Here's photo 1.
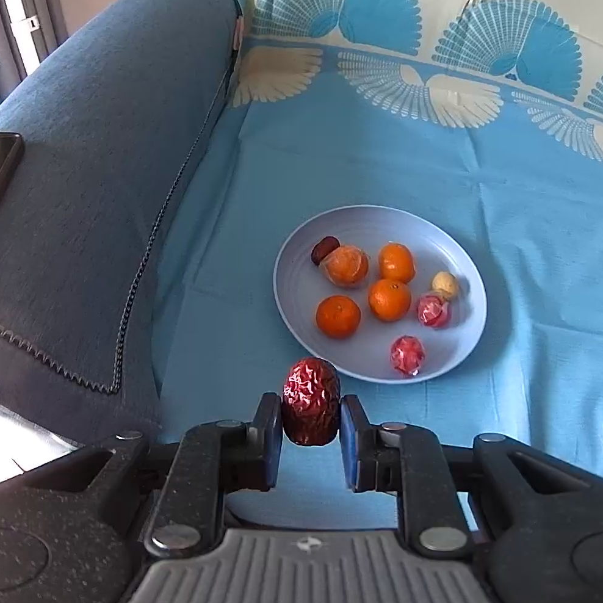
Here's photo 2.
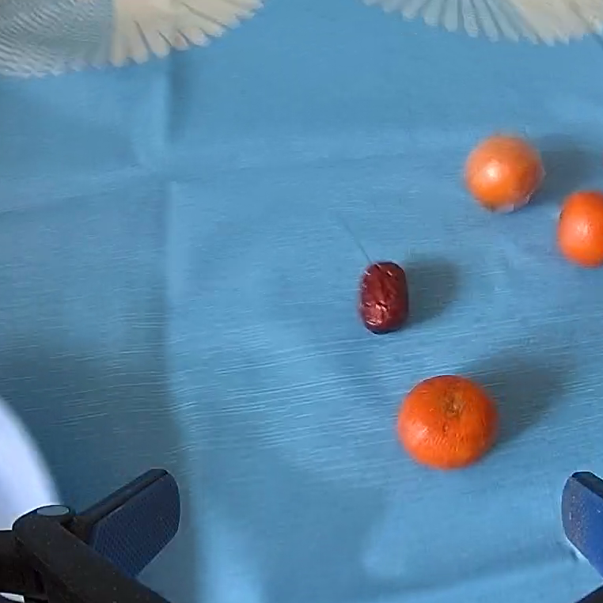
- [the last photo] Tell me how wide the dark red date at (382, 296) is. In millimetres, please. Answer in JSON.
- {"estimate_mm": 20}
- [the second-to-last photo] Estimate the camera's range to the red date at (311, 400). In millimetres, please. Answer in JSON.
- {"estimate_mm": 138}
